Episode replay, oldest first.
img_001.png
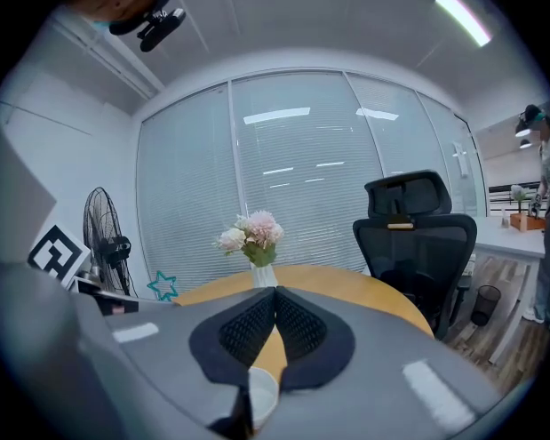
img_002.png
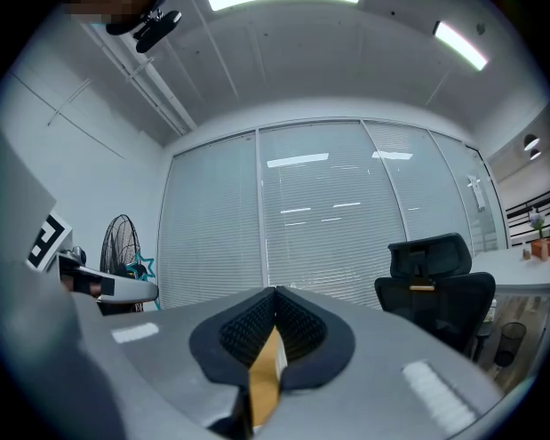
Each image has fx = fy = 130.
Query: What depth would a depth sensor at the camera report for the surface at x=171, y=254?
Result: Close to 106.8 cm.
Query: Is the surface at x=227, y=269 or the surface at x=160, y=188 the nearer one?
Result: The surface at x=227, y=269 is closest.
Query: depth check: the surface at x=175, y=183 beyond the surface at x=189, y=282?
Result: yep
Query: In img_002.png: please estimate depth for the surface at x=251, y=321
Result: 7.1 cm, roughly.
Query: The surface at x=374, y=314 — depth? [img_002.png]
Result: The depth is 5.6 cm.
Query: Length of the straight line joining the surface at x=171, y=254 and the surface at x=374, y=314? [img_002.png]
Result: roughly 147.6 cm
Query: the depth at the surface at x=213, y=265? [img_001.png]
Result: Estimated at 96.3 cm.
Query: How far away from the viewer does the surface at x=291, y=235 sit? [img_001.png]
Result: The depth is 92.8 cm.
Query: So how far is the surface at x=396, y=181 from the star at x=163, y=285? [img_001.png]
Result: About 177.8 cm, straight-line.
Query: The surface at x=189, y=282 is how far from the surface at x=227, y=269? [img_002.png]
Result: It's about 39.9 cm.
